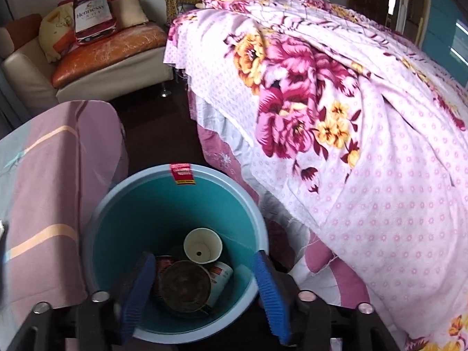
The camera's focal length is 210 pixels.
Prompt: Based on the photo, is the paper cup at (202,246) narrow enough to grip with fingers that open to 20 centimeters?
(A) Yes
(B) No
Response: (A)

Prompt: Does the teal bin at (173,201) need to move down or up in the image so that it reaches the printed cup at (220,277)?
(A) down
(B) up
Response: (A)

Prompt: Using the wrist camera's axes, express the position of the paper cup at (202,246) relative to the teal bin at (173,201) as left/right, up/down and forward/back distances.
(A) right 4.8 centimeters, up 8.8 centimeters, forward 6.4 centimeters
(B) left 4.8 centimeters, down 8.8 centimeters, forward 6.4 centimeters
(C) left 4.8 centimeters, up 8.8 centimeters, forward 6.4 centimeters
(D) right 4.8 centimeters, down 8.8 centimeters, forward 6.4 centimeters
Response: (D)

